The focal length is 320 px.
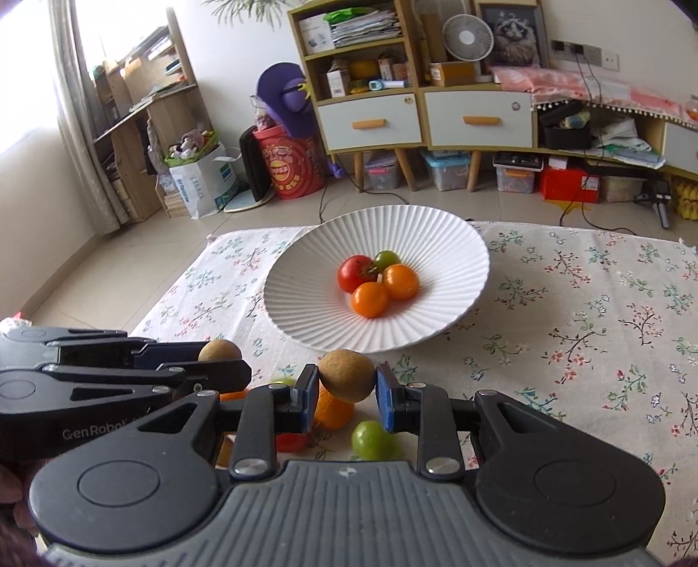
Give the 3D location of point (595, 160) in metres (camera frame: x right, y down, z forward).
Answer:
(0.833, -0.453, 0.773)

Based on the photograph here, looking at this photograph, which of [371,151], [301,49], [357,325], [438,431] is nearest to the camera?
[438,431]

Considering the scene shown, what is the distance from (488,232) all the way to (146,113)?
6.052 feet

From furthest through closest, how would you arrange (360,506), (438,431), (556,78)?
(556,78), (438,431), (360,506)

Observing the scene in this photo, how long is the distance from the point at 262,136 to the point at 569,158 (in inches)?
46.89

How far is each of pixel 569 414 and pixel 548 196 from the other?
40.99 inches

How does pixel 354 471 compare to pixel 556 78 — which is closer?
pixel 354 471

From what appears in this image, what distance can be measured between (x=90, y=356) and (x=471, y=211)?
1072mm

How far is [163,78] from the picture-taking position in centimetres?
137.9

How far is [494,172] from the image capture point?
109.2 centimetres

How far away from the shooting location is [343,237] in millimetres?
354

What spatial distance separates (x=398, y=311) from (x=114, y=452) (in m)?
0.242

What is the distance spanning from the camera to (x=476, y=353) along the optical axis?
0.239m

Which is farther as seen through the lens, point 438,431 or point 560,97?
point 560,97

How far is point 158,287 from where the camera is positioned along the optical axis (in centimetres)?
113.5

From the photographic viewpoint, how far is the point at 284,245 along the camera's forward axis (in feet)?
1.386

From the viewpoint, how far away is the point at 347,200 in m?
1.221

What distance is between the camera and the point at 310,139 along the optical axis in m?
1.256

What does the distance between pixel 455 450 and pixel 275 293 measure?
25.4 cm

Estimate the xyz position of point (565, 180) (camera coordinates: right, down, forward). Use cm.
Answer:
(75.3, -39.8, 87.7)

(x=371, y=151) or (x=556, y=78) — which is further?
(x=371, y=151)

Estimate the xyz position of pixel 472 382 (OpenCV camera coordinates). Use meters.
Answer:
(0.093, 0.064, 0.220)

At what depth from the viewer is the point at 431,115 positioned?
36.22 inches
